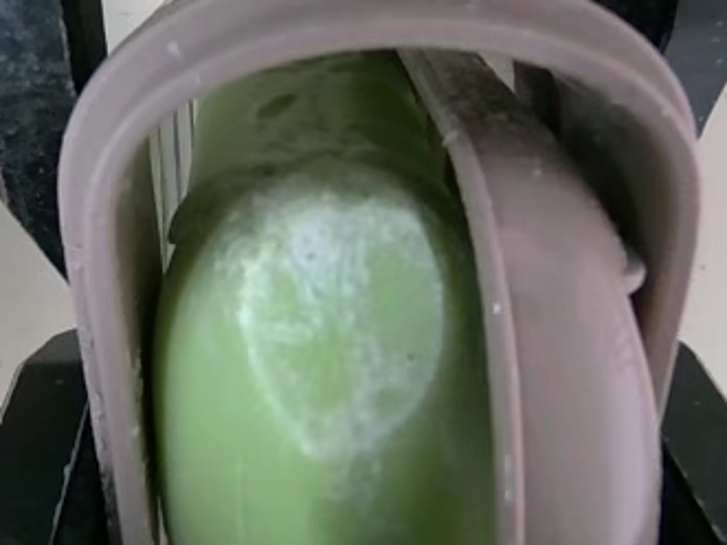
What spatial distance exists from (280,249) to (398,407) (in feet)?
0.041

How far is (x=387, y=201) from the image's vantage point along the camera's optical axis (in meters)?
0.055

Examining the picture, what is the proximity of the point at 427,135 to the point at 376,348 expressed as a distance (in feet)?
0.058

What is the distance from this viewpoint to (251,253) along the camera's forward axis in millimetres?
55

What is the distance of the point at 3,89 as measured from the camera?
5.8 cm

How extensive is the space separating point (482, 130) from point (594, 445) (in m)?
0.022

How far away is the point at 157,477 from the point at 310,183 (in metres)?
0.024

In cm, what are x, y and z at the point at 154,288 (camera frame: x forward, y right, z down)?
(6.3, -1.6, 0.1)

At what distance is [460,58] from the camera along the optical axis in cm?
7.0

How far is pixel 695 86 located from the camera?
7.0cm

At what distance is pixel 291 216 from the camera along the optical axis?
5.5 centimetres

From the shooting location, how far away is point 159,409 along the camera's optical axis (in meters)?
0.058

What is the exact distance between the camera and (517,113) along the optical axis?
65 mm

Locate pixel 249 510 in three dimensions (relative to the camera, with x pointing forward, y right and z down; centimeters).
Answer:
(5.5, -0.7, 1.5)

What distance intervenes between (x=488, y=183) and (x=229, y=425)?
0.023 m

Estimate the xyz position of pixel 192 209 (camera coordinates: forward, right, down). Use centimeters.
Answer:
(6.0, -1.2, -0.4)

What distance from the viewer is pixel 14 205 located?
0.060 m
